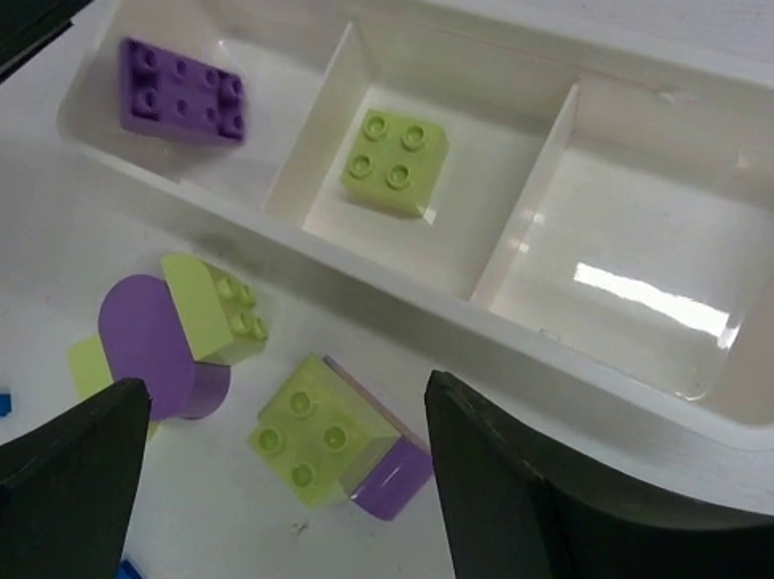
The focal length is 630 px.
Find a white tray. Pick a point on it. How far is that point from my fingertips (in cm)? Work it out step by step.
Where the fingertips would meet: pixel (285, 389), depth ≈ 14.9 cm
White tray: pixel (604, 263), depth ≈ 22.8 cm
Forward = object depth - fingertip depth = 22.8 - 14.9 = 7.9 cm
Right of the fingertips ≈ 11.3 cm
Down from the fingertips ≈ -3.5 cm
Distance = √(forward² + right² + down²) = √(7.9² + 11.3² + (-3.5)²) = 14.2 cm
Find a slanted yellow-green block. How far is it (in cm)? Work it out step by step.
Position in the image: (225, 330)
Opposite edges: (201, 260), (236, 361)
Apparent size = √((236 - 201)² + (361 - 260)²) = 107 px
True size ≈ 4.4 cm
Depth = focal length · true size / apparent size = 630 · 4.4 / 107 = 25.9 cm
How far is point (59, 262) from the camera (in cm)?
32.1
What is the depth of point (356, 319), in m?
0.26
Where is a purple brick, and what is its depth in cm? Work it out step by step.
Position in the image: (174, 96)
Opposite edges: (174, 138), (188, 57)
Apparent size = √((188 - 174)² + (138 - 57)²) = 82 px
True size ≈ 3.1 cm
Depth = focal length · true size / apparent size = 630 · 3.1 / 82 = 23.8 cm
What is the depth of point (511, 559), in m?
0.09
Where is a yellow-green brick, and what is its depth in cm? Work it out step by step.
Position in the image: (398, 152)
Opposite edges: (379, 206), (410, 118)
Apparent size = √((410 - 379)² + (206 - 118)²) = 93 px
True size ≈ 3.5 cm
Depth = focal length · true size / apparent size = 630 · 3.5 / 93 = 23.7 cm
